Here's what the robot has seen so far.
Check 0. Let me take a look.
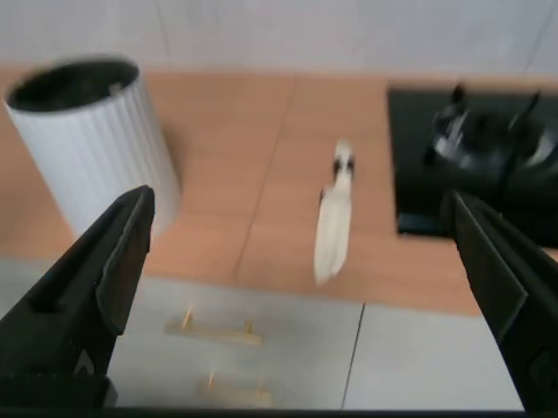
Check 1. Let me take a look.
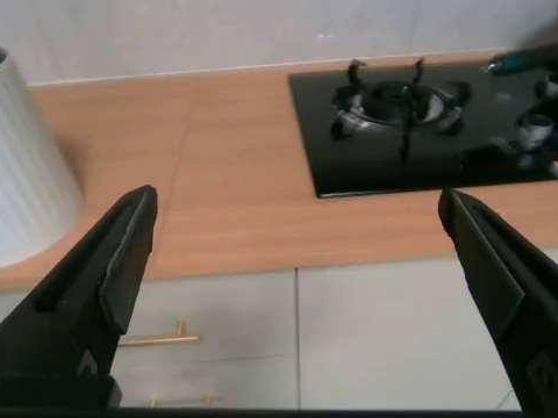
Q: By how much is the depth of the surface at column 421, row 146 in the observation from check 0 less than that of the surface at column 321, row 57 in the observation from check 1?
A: 251 mm
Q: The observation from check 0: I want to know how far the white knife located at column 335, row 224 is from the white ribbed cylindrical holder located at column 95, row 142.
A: 301 mm
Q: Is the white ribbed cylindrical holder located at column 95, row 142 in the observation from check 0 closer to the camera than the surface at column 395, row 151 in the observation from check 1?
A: Yes
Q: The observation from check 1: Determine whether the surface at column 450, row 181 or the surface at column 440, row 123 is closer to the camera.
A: The surface at column 450, row 181
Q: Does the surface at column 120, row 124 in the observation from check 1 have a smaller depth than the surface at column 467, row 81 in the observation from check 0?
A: Yes
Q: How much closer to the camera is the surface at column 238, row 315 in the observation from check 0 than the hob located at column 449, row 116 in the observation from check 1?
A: 112 mm
